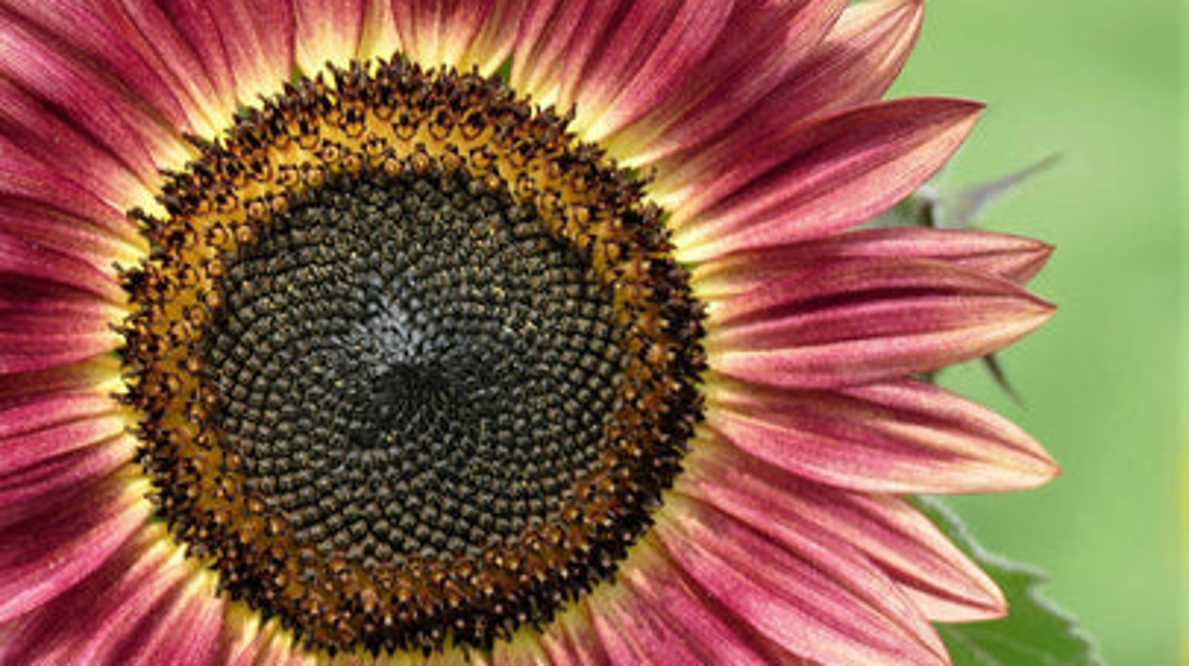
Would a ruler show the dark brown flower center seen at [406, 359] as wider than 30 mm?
Yes.
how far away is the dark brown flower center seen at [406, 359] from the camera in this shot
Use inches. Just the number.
16.7
